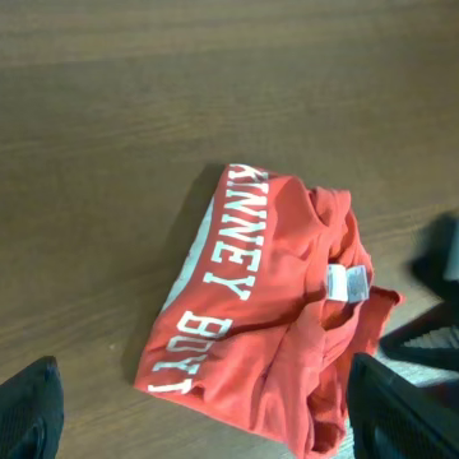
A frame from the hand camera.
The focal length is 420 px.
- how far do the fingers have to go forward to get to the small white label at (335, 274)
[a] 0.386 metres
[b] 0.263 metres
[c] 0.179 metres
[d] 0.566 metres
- b
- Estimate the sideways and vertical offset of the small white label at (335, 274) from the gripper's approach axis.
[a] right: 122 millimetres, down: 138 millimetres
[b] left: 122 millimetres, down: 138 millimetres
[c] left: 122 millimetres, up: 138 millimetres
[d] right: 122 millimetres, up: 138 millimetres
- a
